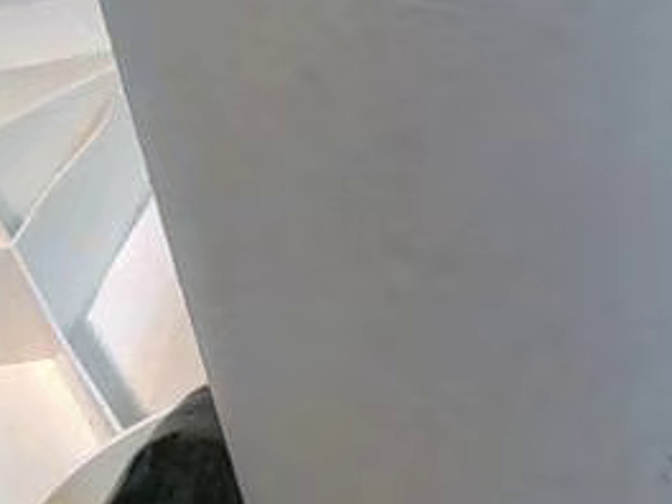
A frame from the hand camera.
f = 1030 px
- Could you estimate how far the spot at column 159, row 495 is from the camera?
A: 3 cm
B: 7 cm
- B: 7 cm
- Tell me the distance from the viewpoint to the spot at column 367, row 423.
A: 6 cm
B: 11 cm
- A: 6 cm
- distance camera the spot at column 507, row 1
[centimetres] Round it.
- 5 cm
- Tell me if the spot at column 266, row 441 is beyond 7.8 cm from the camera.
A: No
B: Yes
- A: No
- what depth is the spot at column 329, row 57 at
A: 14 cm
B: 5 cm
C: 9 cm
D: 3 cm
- B: 5 cm
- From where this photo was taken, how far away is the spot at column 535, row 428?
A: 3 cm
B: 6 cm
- B: 6 cm
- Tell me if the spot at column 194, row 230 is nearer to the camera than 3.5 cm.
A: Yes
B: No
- B: No
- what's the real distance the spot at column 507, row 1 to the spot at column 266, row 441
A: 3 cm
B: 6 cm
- A: 3 cm
